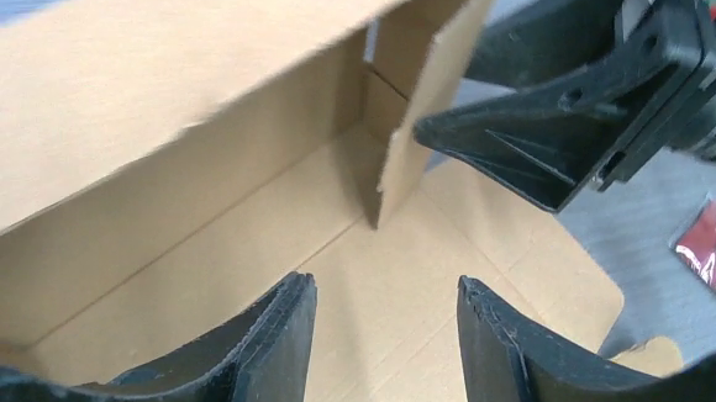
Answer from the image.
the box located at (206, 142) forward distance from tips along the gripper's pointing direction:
11 cm
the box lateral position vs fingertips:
Left by 9 cm
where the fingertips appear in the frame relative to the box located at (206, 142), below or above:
Below
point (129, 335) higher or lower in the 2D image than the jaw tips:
Lower
